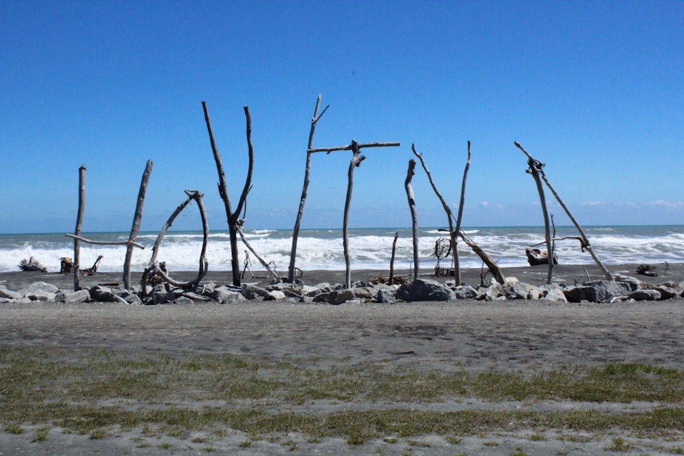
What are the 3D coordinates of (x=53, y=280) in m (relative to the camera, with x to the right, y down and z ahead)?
(-9.98, 1.82, 22.47)

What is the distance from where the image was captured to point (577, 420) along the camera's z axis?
514 centimetres

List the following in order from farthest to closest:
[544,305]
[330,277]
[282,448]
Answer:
1. [330,277]
2. [544,305]
3. [282,448]

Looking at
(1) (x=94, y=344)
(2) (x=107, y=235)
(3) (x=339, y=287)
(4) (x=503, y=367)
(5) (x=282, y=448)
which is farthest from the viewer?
(2) (x=107, y=235)

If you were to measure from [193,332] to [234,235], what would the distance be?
6793 mm

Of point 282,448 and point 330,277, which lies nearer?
point 282,448

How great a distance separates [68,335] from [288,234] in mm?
54358

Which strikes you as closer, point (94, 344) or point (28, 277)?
point (94, 344)

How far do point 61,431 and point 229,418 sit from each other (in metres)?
1.25

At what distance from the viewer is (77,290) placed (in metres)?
15.8

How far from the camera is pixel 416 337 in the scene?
9.29 m

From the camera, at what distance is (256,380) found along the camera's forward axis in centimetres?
659

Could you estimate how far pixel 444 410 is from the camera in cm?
547

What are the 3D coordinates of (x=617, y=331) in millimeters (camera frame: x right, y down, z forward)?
(4073, 1528, 9625)

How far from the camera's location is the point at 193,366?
723cm

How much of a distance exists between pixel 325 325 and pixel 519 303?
4966mm

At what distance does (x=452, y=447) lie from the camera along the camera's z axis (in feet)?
15.0

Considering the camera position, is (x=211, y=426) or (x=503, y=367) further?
(x=503, y=367)

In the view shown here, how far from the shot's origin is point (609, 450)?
448 cm

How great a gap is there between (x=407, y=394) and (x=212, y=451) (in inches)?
82.9

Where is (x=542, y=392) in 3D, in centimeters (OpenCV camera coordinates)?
(186, 153, 603)

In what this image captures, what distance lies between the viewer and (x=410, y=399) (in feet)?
19.2

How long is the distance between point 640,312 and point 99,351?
911 cm
